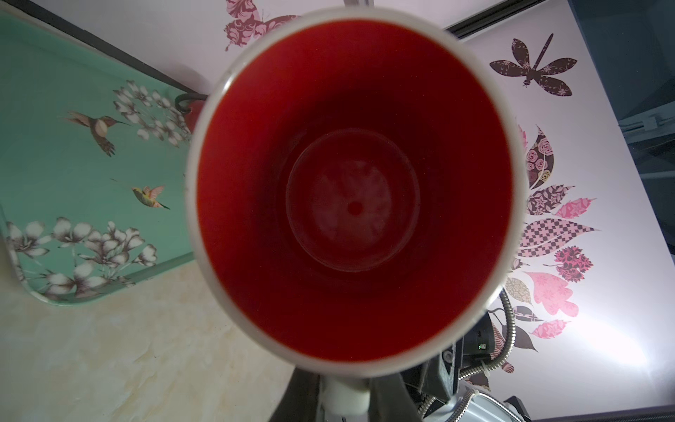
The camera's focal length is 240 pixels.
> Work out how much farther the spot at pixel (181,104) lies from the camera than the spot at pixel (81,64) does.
Approximately 13.5 cm
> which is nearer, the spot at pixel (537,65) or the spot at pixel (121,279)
The spot at pixel (121,279)
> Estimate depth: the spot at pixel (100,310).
Approximately 26.9 cm
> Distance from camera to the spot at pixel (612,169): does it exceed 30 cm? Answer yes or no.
Yes
